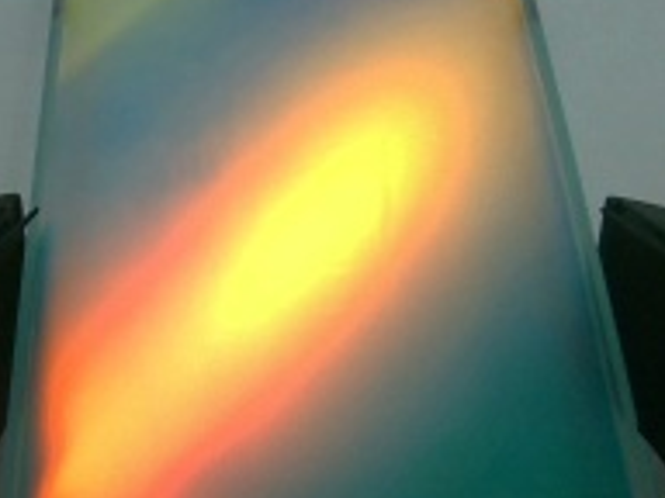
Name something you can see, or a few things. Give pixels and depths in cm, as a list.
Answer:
- iridescent phone case [309,250]: 8.8 cm

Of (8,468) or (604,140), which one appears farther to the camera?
(604,140)

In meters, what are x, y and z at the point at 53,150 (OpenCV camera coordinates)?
(-0.035, -0.012, 0.090)

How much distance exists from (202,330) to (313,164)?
2.4cm

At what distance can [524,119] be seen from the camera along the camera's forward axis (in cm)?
9.8

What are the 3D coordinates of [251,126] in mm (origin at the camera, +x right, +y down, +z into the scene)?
(-10, -16, 93)

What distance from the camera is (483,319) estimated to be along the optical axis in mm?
88

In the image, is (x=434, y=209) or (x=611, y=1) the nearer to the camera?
(x=434, y=209)

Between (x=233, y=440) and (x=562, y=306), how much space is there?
1.57 inches

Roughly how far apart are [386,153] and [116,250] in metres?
0.035

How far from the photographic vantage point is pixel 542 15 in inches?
5.12

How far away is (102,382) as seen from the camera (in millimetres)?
80

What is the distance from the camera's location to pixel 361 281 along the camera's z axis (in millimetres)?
87

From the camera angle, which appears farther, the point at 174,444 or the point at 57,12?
the point at 57,12

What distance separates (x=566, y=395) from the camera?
8.7 cm

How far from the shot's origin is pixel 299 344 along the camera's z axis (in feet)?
0.276

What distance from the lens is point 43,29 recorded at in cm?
11.0
